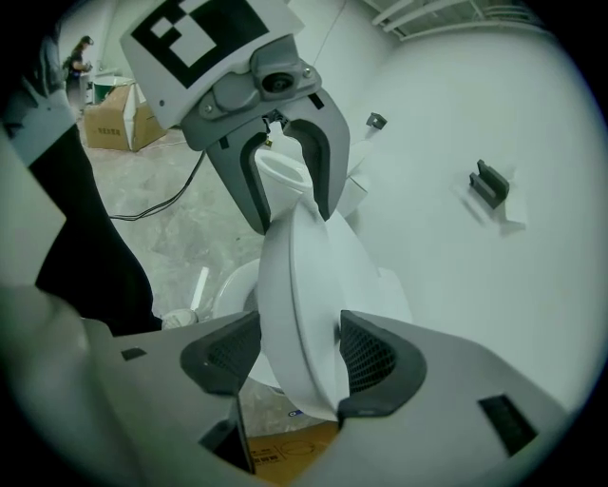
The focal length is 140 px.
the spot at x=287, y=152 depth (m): 1.399
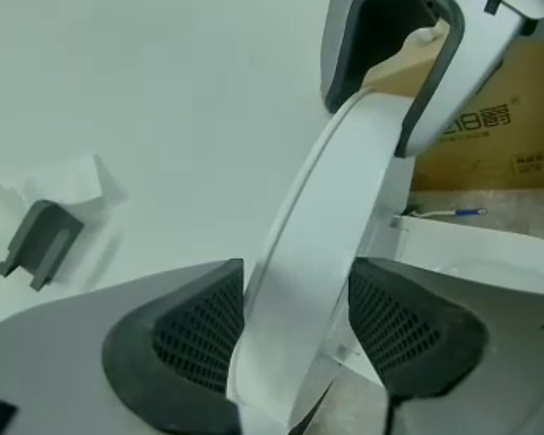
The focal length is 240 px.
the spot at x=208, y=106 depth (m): 0.580
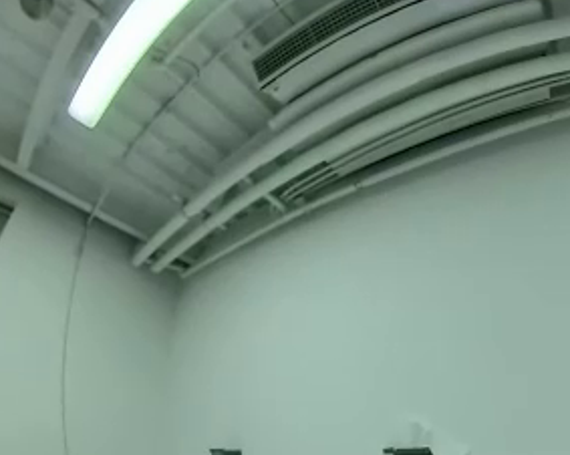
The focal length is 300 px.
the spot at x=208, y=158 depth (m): 2.325
